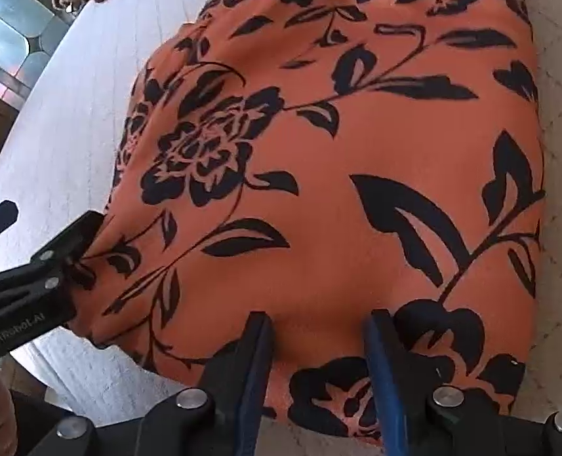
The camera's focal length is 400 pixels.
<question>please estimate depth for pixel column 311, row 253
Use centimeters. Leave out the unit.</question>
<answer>12.9</answer>
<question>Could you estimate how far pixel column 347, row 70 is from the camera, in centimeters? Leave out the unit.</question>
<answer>16.7</answer>
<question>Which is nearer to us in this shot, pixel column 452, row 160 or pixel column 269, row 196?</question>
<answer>pixel column 452, row 160</answer>
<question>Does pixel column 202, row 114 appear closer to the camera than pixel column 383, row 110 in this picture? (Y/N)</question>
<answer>N</answer>
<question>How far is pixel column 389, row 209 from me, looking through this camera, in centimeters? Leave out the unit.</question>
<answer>12.9</answer>
